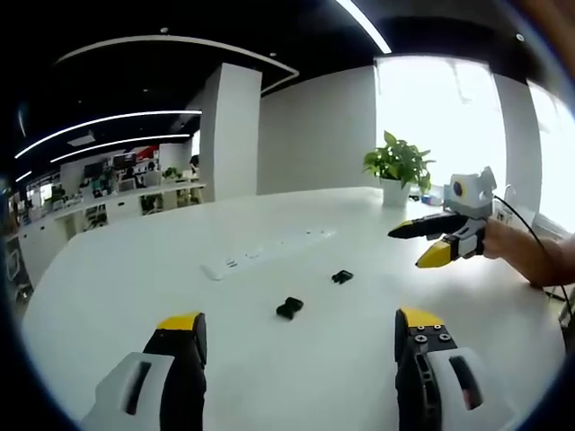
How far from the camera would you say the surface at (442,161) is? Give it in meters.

About 1.656 meters.

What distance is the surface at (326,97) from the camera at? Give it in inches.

About 93.6 inches.

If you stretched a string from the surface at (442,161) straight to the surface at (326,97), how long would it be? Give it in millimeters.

About 1871 millimeters.

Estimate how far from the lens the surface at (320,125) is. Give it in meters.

About 2.567 meters.

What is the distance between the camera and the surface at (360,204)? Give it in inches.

About 32.1 inches.

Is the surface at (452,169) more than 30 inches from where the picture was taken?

Yes.

